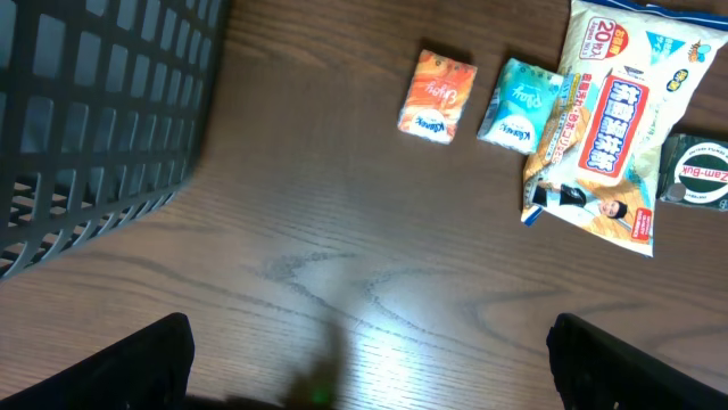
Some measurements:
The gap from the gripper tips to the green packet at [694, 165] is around 39.3 cm.
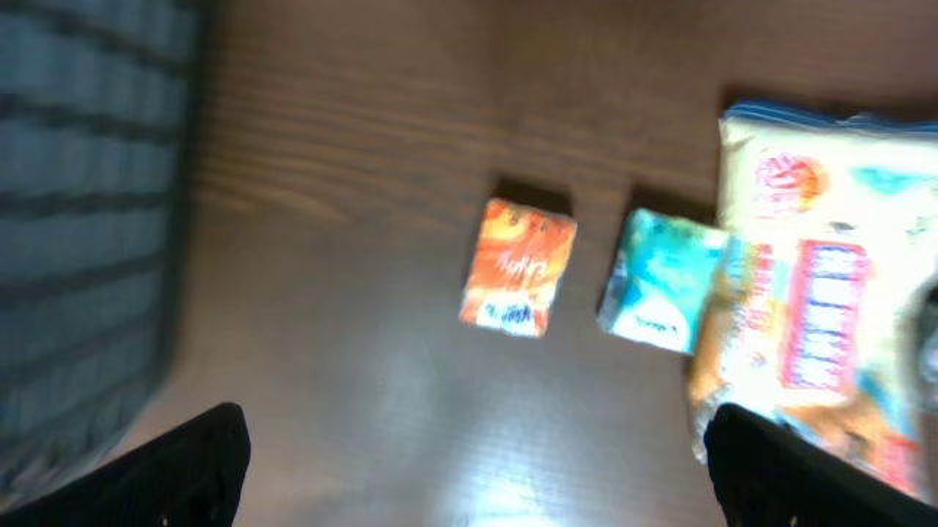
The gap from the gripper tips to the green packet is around 20.5 cm.
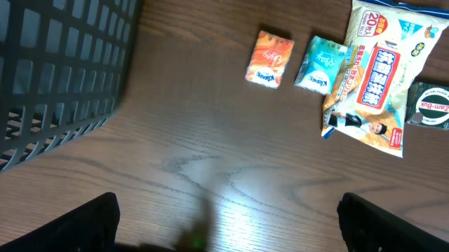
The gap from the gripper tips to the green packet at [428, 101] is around 39.3 cm.
